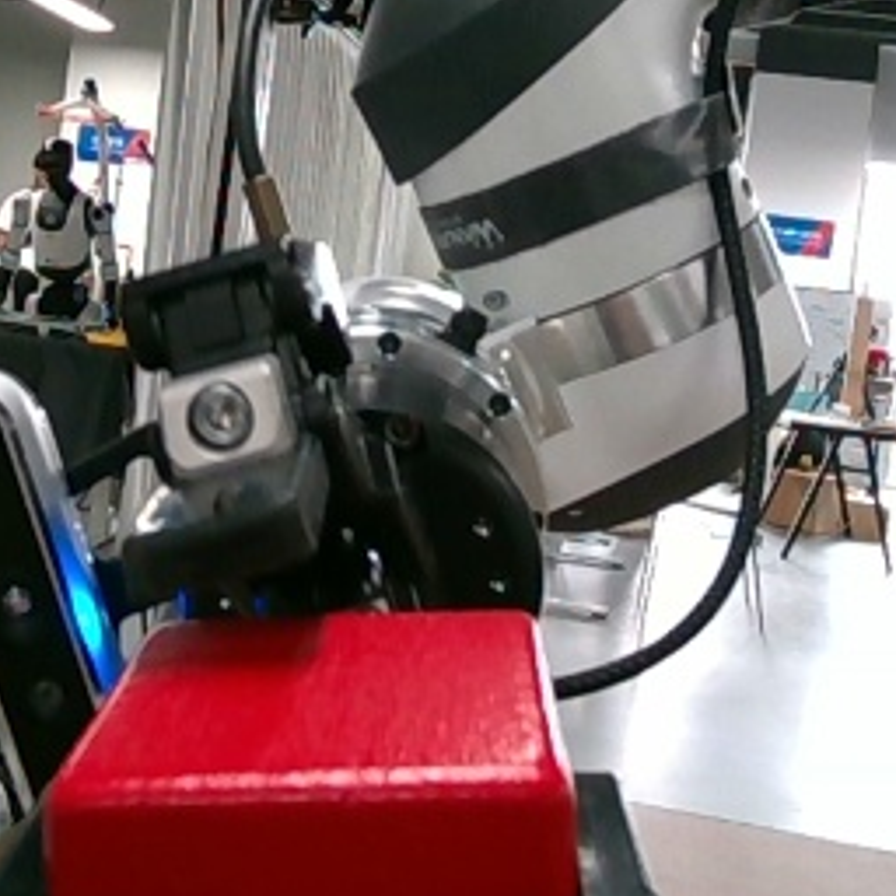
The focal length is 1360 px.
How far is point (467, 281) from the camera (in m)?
0.371
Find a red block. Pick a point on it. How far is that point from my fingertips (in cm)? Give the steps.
Where the fingertips would meet: pixel (335, 846), depth ≈ 16.4 cm
Red block: pixel (313, 852), depth ≈ 12.3 cm
Ahead = object depth - fingertip depth = 12.3 - 16.4 = -4.1 cm
Right of the fingertips ≈ 0.1 cm
Down from the fingertips ≈ -1.5 cm
Distance = √(ahead² + right² + down²) = √((-4.1)² + 0.1² + (-1.5)²) = 4.4 cm
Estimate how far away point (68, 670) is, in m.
0.232
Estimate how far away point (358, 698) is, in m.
0.146
